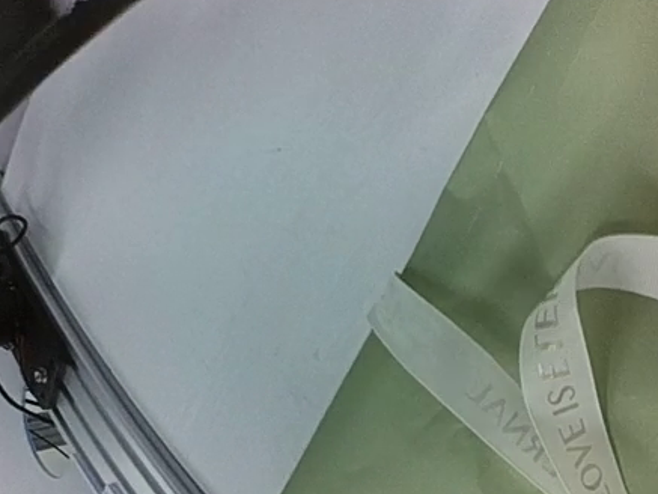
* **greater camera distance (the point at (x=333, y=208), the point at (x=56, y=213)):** The point at (x=56, y=213).
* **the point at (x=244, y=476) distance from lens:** 29.1 centimeters.
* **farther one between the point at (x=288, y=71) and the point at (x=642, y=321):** The point at (x=288, y=71).
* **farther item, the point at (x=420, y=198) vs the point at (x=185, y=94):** The point at (x=185, y=94).
